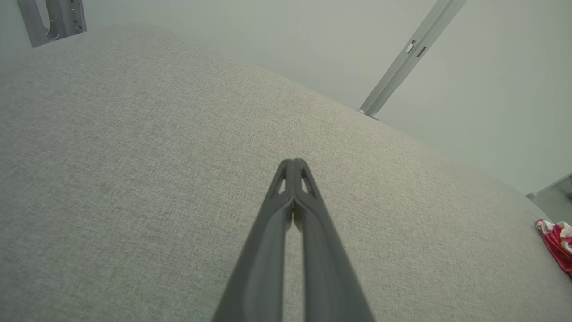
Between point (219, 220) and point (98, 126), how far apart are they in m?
0.13

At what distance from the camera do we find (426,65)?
0.65 meters

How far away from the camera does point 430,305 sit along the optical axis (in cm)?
19.1

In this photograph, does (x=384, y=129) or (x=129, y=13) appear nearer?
(x=384, y=129)

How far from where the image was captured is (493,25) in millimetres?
570

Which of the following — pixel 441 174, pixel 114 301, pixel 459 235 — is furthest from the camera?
pixel 441 174

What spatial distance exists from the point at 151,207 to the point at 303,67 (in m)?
0.62

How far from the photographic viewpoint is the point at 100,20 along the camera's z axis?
598 mm

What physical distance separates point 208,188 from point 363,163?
7.91 inches

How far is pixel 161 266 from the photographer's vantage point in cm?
13.6

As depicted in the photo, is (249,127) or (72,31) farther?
(72,31)

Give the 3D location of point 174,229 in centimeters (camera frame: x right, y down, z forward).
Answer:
(-7.9, 5.2, 15.2)

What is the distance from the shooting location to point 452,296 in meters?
0.20

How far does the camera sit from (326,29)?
1.968ft

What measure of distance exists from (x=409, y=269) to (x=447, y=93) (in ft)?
2.34

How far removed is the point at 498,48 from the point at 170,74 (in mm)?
860

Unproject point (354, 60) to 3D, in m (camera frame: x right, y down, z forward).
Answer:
(0.203, -0.283, 0.650)

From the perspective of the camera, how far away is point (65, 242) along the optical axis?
0.405ft

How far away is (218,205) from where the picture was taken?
0.574 ft

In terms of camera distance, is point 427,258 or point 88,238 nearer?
point 88,238

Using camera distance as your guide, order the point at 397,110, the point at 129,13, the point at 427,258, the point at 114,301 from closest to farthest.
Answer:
the point at 114,301, the point at 427,258, the point at 129,13, the point at 397,110

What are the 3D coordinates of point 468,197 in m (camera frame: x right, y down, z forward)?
(0.304, 0.070, 0.355)

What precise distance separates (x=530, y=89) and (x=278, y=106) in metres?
0.89
